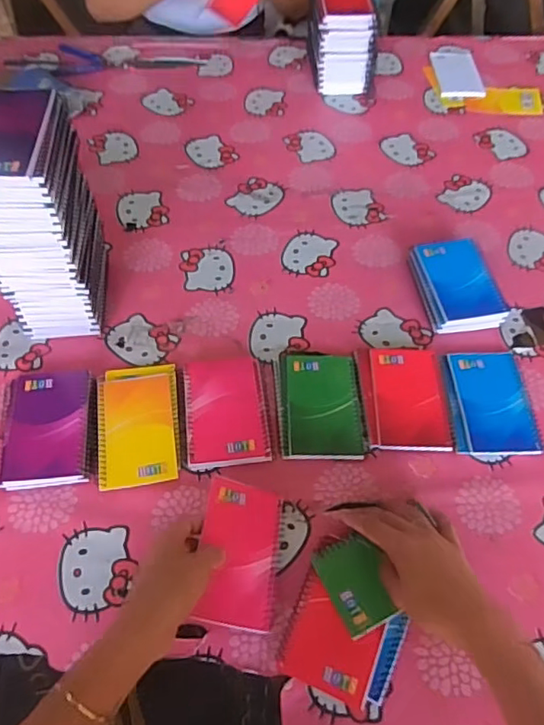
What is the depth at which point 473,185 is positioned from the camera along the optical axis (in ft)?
2.93

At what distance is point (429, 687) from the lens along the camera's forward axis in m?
0.51

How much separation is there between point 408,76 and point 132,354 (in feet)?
2.55

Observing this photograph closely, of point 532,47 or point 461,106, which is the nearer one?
point 461,106

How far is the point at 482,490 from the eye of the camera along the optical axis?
60.7 centimetres

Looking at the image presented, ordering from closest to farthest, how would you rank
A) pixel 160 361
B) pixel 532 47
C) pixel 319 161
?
1. pixel 160 361
2. pixel 319 161
3. pixel 532 47

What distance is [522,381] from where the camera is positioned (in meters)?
0.68

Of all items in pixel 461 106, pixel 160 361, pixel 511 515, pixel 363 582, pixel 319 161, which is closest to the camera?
pixel 363 582

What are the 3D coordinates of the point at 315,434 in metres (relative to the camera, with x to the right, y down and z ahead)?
(0.049, 0.080, 0.631)

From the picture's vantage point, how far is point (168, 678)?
505 mm

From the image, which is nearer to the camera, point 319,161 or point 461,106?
point 319,161

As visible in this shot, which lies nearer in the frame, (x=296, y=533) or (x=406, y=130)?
(x=296, y=533)

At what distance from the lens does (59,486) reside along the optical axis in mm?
589

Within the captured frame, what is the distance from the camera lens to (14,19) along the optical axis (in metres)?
2.25

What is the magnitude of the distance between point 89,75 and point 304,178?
0.49 metres

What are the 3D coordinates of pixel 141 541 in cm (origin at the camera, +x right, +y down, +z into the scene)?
(-13.2, 18.1, 57.2)

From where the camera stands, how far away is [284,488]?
0.61 metres

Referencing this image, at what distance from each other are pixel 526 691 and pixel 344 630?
162mm

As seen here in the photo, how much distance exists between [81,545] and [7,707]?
0.473 feet

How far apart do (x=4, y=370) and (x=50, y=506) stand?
192 millimetres

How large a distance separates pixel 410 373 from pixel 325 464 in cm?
15.7

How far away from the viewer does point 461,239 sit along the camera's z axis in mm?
817

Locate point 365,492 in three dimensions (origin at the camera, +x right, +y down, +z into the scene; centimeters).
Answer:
(10.0, 13.9, 60.5)
